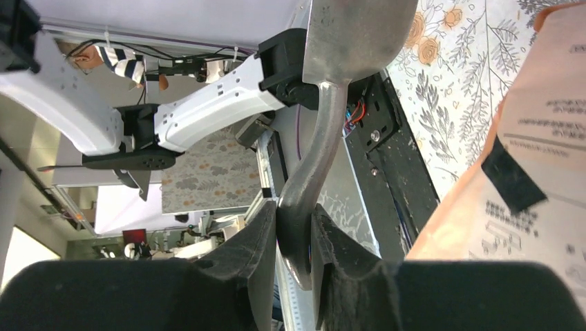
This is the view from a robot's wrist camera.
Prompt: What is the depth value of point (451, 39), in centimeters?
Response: The camera is 30.1 centimeters from point (451, 39).

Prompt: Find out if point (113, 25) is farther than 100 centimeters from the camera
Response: No

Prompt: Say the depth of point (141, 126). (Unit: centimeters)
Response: The depth is 44.7 centimeters.

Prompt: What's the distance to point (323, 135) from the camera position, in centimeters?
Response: Its depth is about 12.8 centimeters.

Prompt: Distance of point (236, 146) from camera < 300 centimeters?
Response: Yes

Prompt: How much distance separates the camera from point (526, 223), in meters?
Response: Around 0.152 meters.

